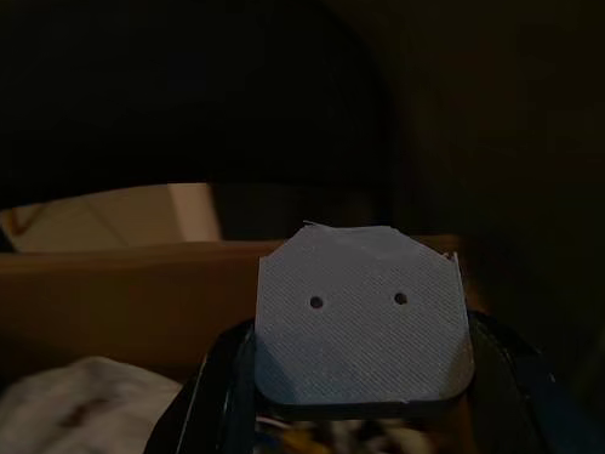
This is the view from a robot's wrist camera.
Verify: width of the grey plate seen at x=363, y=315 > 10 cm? no
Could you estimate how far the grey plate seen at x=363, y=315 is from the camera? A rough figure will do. 4 in
